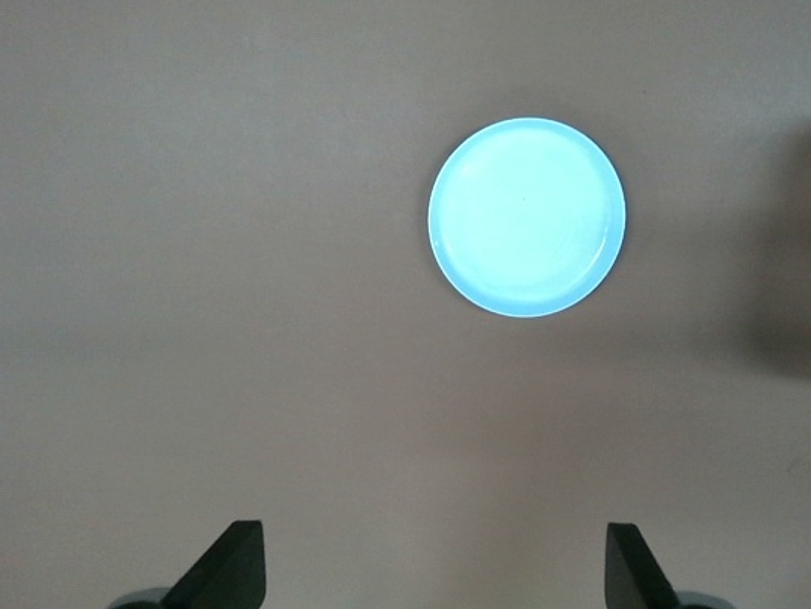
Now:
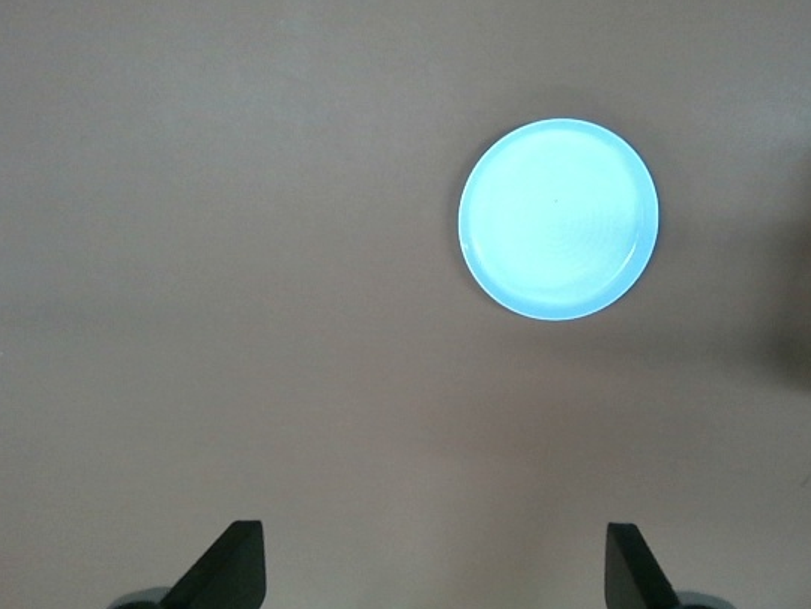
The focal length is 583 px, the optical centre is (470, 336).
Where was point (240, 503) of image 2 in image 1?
[235, 510]
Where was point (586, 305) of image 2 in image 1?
[560, 300]
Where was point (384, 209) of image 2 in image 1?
[356, 215]
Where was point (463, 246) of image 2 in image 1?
[435, 249]
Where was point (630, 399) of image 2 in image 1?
[610, 392]
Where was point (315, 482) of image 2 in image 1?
[304, 488]
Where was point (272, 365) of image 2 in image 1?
[255, 374]
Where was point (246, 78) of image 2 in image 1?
[215, 95]
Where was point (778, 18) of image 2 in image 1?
[732, 8]
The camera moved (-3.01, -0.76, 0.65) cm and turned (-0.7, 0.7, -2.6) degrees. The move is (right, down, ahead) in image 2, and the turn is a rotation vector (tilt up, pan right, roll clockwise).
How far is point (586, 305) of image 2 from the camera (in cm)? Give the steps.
Match in image 1: (560, 300)
Lens distortion: small
Without the rotation = (560, 300) rotated by (0.7, -0.7, 2.6) degrees = (554, 297)
Disparity in x = 554 - 586 = -32 px
Pixels from centre = 554 - 470 = 84 px
Depth = (focal length * move right - pixels from centre * move ahead) / disparity = (583 * (-3.01) - 84 * 0.65) / (-32) = (-1754.83 - 54.6) / (-32) = -1809.43 / (-32) = 56.5 cm
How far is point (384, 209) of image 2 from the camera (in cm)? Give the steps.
Match in image 1: (356, 215)
Lens distortion: small
Without the rotation = (356, 215) rotated by (0.7, -0.7, 2.6) degrees = (354, 202)
Disparity in x = 354 - 384 = -30 px
Pixels from centre = 354 - 470 = -116 px
Depth = (focal length * move right - pixels from centre * move ahead) / disparity = (583 * (-3.01) - (-116) * 0.65) / (-30) = (-1754.83 - (-75.4)) / (-30) = -1679.43 / (-30) = 56.0 cm
